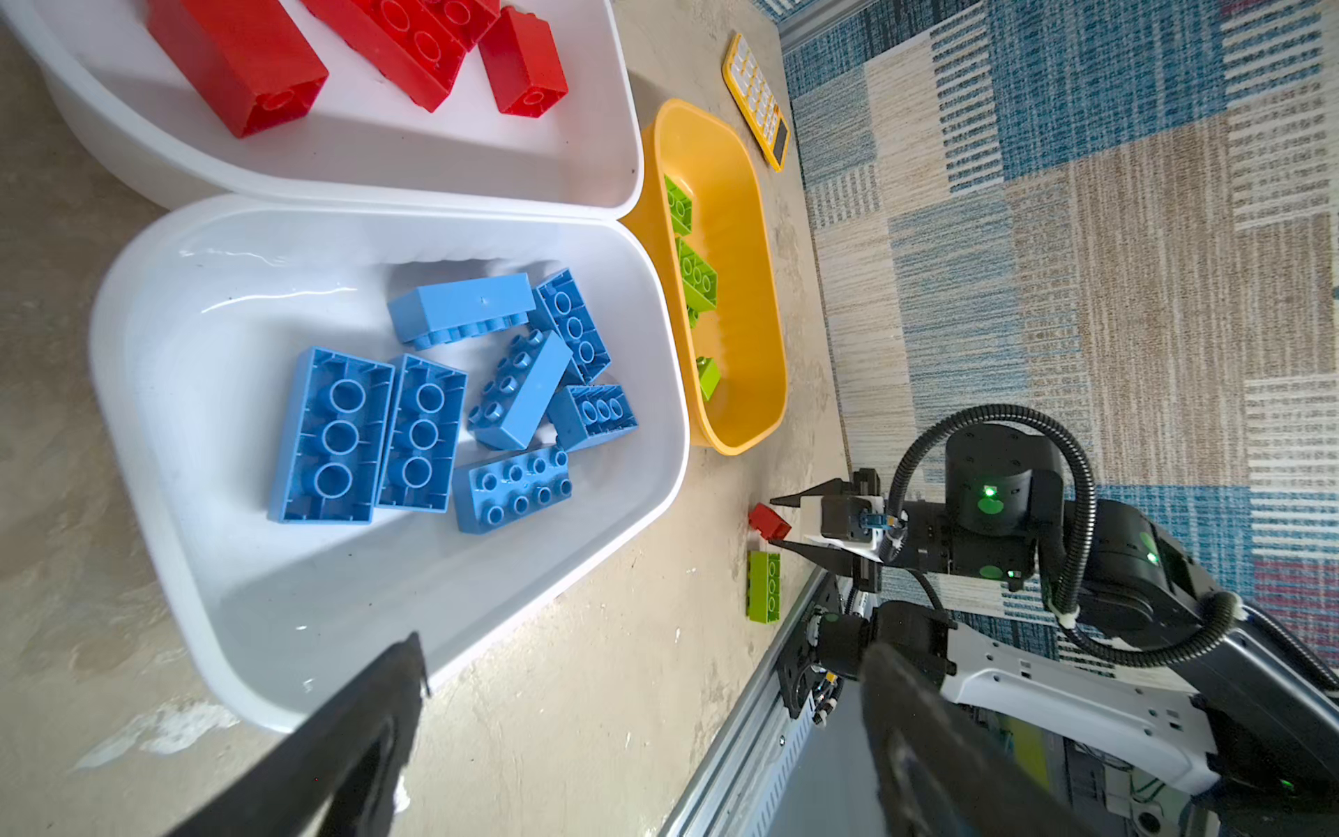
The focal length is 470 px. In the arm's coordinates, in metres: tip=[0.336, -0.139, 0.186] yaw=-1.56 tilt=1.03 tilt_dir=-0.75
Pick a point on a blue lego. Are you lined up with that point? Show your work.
Blue lego: pixel (332, 437)
Where the gripper would land if lowered vertically: (342, 588)
Offset right in the image ~ -0.015 m
Offset up in the image ~ 0.058 m
Image right, in the arm's axes = (cos(yaw), sin(yaw)) = (cos(-1.56), sin(-1.56)) = (0.011, -1.000)
Image up, in the arm's axes = (-sin(yaw), cos(yaw)) = (1.000, 0.011)
Move = offset right * image right + offset up * image up = -0.015 * (0.011, -1.000) + 0.058 * (1.000, 0.011) = (0.058, 0.016) m
Target = tip + move = (0.336, -0.139) + (0.058, 0.016) = (0.394, -0.123) m
Distance to move = sqrt(0.058**2 + 0.016**2) = 0.060 m
Lined up (within 0.02 m)? 0.060 >= 0.02, so no
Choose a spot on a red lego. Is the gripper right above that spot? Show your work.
Red lego: pixel (518, 47)
Where the gripper would land if lowered vertically: (342, 588)
Offset right in the image ~ 0.046 m
Offset up in the image ~ 0.270 m
Image right, in the arm's axes = (cos(yaw), sin(yaw)) = (cos(-1.56), sin(-1.56)) = (0.011, -1.000)
Image up, in the arm's axes = (-sin(yaw), cos(yaw)) = (1.000, 0.011)
Move = offset right * image right + offset up * image up = 0.046 * (0.011, -1.000) + 0.270 * (1.000, 0.011) = (0.271, -0.043) m
Target = tip + move = (0.336, -0.139) + (0.271, -0.043) = (0.607, -0.182) m
Distance to move = sqrt(0.271**2 + (-0.043)**2) = 0.274 m
Lined up (within 0.02 m)? 0.274 >= 0.02, so no
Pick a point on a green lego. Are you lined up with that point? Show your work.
Green lego: pixel (764, 562)
Where the gripper would land if lowered vertically: (342, 588)
Offset right in the image ~ 0.382 m
Offset up in the image ~ -0.021 m, ignoring height (the point only appears above the landing spot because of the viewpoint)
Image right, in the arm's axes = (cos(yaw), sin(yaw)) = (cos(-1.56), sin(-1.56)) = (0.011, -1.000)
Image up, in the arm's axes = (-sin(yaw), cos(yaw)) = (1.000, 0.011)
Move = offset right * image right + offset up * image up = 0.382 * (0.011, -1.000) + (-0.021) * (1.000, 0.011) = (-0.017, -0.382) m
Target = tip + move = (0.336, -0.139) + (-0.017, -0.382) = (0.319, -0.521) m
Distance to move = sqrt((-0.017)**2 + (-0.382)**2) = 0.382 m
Lined up (within 0.02 m)? 0.382 >= 0.02, so no
